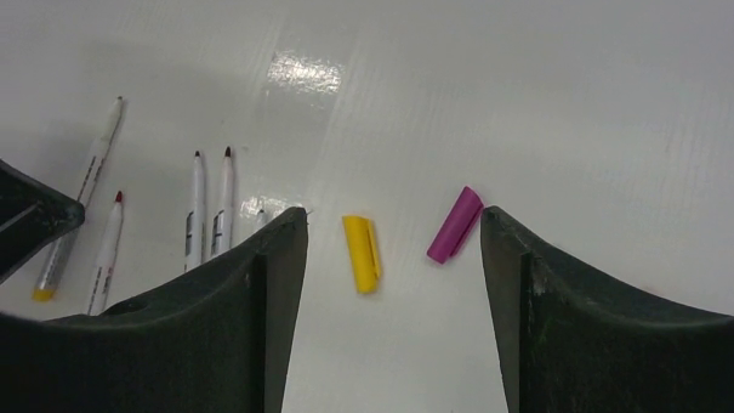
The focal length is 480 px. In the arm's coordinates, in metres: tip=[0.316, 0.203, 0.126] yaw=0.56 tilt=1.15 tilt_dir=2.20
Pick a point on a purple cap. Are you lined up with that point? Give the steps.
Purple cap: pixel (465, 214)
Going straight down, the gripper lands at: (428, 245)
Gap right in the image: about 0.020 m
Gap up in the image: about 0.015 m
Image right, in the arm's axes = (cos(yaw), sin(yaw)) = (cos(0.56), sin(0.56)) = (0.847, 0.531)
Image up, in the arm's axes = (-sin(yaw), cos(yaw)) = (-0.531, 0.847)
Move = gap right * image right + gap up * image up = 0.020 * (0.847, 0.531) + 0.015 * (-0.531, 0.847) = (0.009, 0.023) m
Goal = tip + move = (0.316, 0.203) + (0.009, 0.023) = (0.325, 0.226) m
Distance to move = sqrt(0.009^2 + 0.023^2) = 0.025 m
Lined up (within 0.02 m)? 0.025 >= 0.02, so no
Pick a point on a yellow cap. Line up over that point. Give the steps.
Yellow cap: pixel (359, 232)
Going straight down, the gripper lands at: (428, 245)
Gap right in the image: about -0.037 m
Gap up in the image: about 0.008 m
Image right, in the arm's axes = (cos(yaw), sin(yaw)) = (cos(0.56), sin(0.56)) = (0.847, 0.531)
Image up, in the arm's axes = (-sin(yaw), cos(yaw)) = (-0.531, 0.847)
Move = gap right * image right + gap up * image up = -0.037 * (0.847, 0.531) + 0.008 * (-0.531, 0.847) = (-0.036, -0.013) m
Goal = tip + move = (0.316, 0.203) + (-0.036, -0.013) = (0.280, 0.190) m
Distance to move = sqrt((-0.036)^2 + (-0.013)^2) = 0.038 m
Lined up already (within 0.02 m)? 0.038 >= 0.02, so no
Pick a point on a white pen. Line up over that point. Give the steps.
White pen: pixel (46, 284)
Going straight down, the gripper lands at: (428, 245)
Gap right in the image: about -0.226 m
Gap up in the image: about -0.019 m
Image right, in the arm's axes = (cos(yaw), sin(yaw)) = (cos(0.56), sin(0.56)) = (0.847, 0.531)
Image up, in the arm's axes = (-sin(yaw), cos(yaw)) = (-0.531, 0.847)
Move = gap right * image right + gap up * image up = -0.226 * (0.847, 0.531) + (-0.019) * (-0.531, 0.847) = (-0.181, -0.136) m
Goal = tip + move = (0.316, 0.203) + (-0.181, -0.136) = (0.135, 0.067) m
Distance to move = sqrt((-0.181)^2 + (-0.136)^2) = 0.226 m
Lined up already (within 0.02 m)? 0.226 >= 0.02, so no
